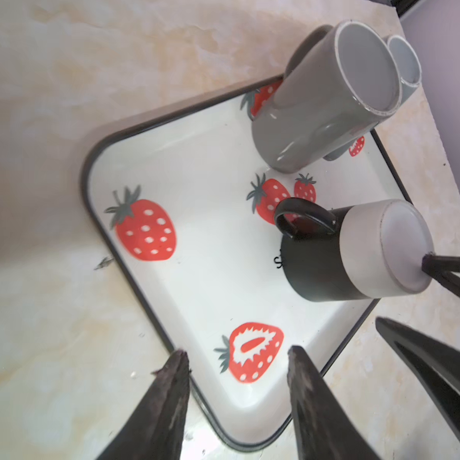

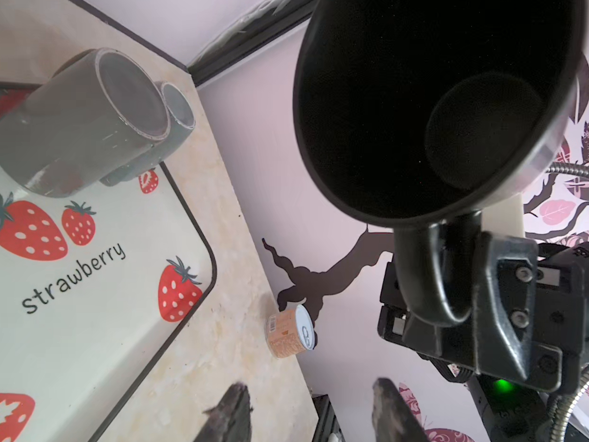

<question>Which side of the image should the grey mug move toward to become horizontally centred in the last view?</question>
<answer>right</answer>
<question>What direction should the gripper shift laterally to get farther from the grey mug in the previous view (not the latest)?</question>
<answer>left</answer>
